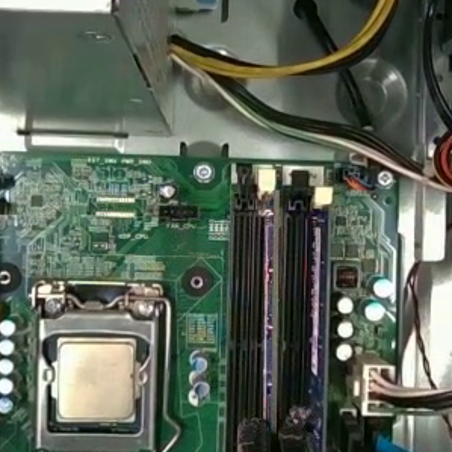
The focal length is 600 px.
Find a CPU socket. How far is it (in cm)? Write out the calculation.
Location: (99, 330)
Edge pixels: (37, 373), (162, 373)
Apparent size = 162 - 37 = 125 px
Physical size: about 4.8 cm
Distance from the camera = focal length * physical size / apparent size = 600 * 4.8 / 125 = 23.0 cm
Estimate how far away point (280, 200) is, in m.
0.23
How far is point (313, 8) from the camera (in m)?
0.25
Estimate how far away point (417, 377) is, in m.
0.25
